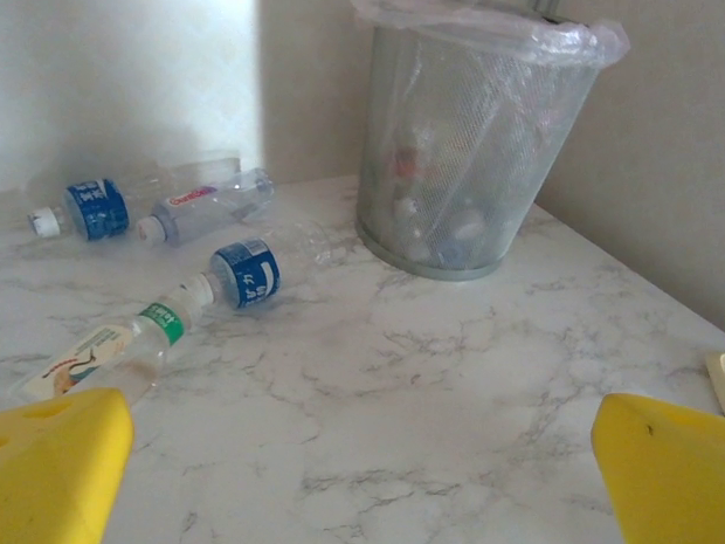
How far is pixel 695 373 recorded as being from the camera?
0.51 meters

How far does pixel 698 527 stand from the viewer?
6.9cm

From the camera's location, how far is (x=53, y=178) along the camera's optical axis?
53.0 cm

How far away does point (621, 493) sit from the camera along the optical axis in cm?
8.8

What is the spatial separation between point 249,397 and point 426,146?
299mm

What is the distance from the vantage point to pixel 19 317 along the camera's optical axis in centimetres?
42.5

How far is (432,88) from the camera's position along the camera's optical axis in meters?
0.44

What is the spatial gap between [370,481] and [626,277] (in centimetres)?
48.9

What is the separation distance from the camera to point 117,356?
0.34m

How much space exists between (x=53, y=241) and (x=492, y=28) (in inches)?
20.12

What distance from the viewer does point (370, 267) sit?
22.50 inches

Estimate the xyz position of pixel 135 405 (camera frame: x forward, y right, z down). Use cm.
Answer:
(37.4, -18.8, 11.0)

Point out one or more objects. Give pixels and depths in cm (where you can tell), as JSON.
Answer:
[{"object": "blue-labelled bottle", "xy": [244, 274], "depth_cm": 44.4}, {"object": "bag-lined mesh bin", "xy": [476, 147]}, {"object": "marble table", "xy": [453, 381], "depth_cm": 44.7}]

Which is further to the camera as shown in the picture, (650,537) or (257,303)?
(257,303)

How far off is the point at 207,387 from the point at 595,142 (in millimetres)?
675

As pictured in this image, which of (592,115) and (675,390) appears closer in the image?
(675,390)

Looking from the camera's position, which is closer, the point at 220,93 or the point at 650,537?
the point at 650,537

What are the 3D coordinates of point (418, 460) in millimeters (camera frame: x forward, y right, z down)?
(376, 46, 155)
